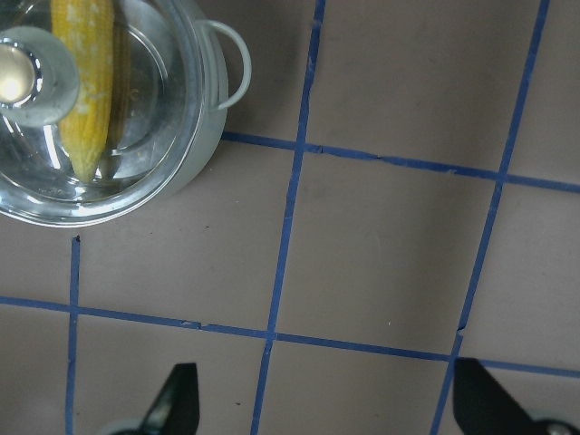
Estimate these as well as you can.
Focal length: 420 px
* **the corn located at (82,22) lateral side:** left
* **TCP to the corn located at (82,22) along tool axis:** 0.222m
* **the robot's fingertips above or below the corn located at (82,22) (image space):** below
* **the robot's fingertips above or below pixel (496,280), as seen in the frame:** below
